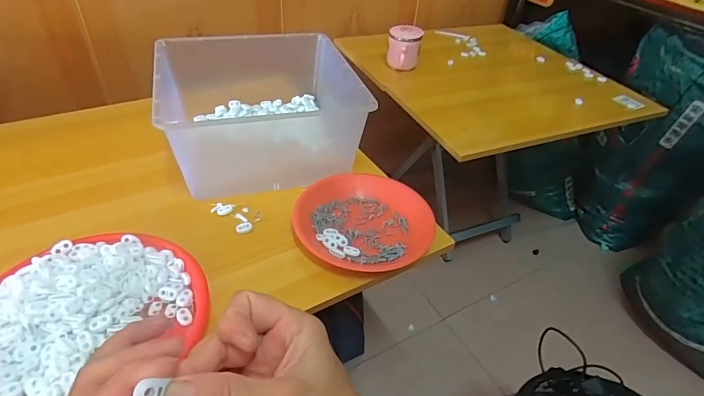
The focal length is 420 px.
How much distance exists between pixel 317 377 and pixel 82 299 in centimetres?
34.0

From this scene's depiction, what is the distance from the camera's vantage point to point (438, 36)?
1.111 metres

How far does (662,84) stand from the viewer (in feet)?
3.191

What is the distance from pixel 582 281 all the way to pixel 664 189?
0.316 metres

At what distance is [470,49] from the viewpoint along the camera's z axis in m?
1.095

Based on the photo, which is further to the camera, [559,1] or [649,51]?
[559,1]

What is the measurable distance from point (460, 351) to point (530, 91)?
0.697m

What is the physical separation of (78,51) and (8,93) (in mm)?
161

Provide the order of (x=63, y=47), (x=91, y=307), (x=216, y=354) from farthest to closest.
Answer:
(x=63, y=47), (x=91, y=307), (x=216, y=354)

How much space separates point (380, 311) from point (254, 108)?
1.914 feet

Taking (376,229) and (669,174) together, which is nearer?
(376,229)

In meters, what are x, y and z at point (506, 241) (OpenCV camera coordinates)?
(0.455, 0.128, 1.235)

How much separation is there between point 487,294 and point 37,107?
1.145 m

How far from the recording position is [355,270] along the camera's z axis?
1.744 feet

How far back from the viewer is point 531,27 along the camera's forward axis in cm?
125.5

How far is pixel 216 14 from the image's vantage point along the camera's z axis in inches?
38.14

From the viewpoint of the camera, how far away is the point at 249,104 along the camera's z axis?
79.2 cm

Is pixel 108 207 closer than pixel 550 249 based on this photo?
Yes

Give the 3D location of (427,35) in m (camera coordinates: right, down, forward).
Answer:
(0.201, -0.433, 1.117)

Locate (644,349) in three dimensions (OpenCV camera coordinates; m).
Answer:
(0.724, 0.375, 1.038)

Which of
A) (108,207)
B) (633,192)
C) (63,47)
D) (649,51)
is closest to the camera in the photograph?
(108,207)

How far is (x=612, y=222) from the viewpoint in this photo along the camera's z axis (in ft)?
3.995

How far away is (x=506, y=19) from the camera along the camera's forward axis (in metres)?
1.302
